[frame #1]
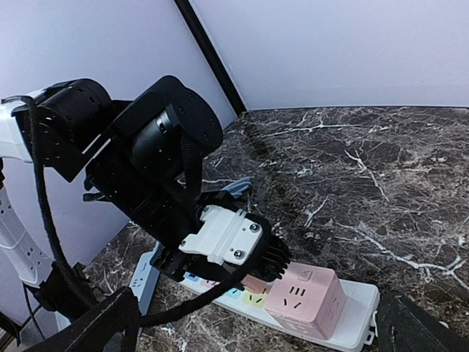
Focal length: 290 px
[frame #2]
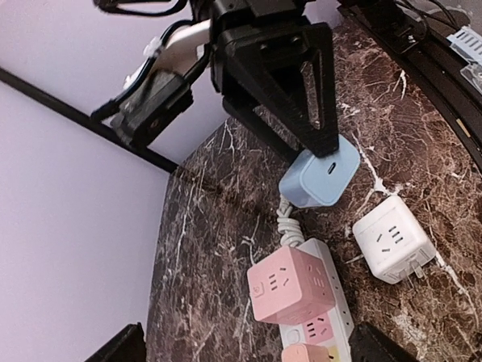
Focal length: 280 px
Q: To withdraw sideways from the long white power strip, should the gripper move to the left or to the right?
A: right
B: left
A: B: left
